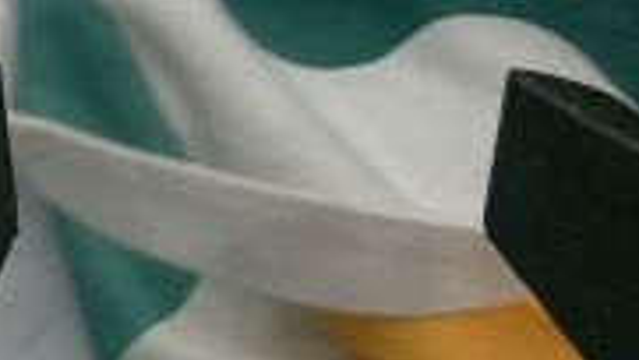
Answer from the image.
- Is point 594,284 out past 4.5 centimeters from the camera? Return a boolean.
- true
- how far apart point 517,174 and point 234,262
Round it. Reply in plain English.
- From point 517,174 to point 234,262 it is 8 centimeters.
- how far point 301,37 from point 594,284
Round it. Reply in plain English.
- The distance separating point 301,37 and point 594,284 is roughly 18 centimeters.
